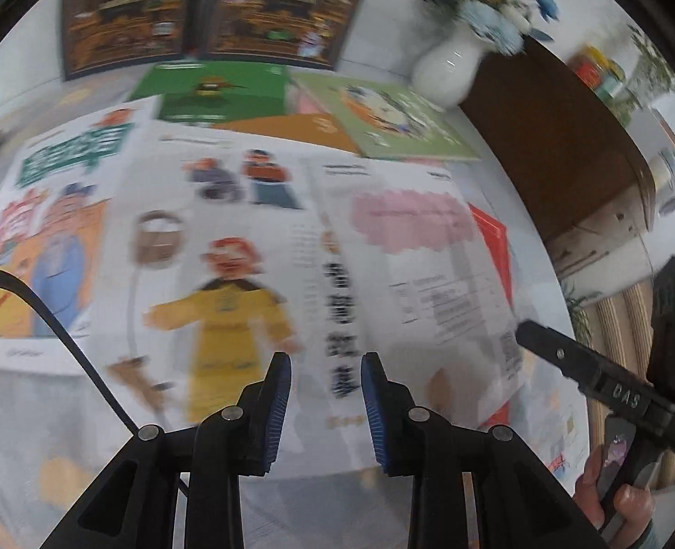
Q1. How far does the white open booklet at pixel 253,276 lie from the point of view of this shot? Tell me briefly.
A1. I'd say 15.4 centimeters.

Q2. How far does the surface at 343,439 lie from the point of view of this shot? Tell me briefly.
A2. I'd say 13.8 centimeters.

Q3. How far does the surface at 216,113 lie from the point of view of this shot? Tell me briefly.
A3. I'd say 20.4 centimeters.

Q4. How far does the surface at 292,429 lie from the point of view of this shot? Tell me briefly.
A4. I'd say 13.1 centimeters.

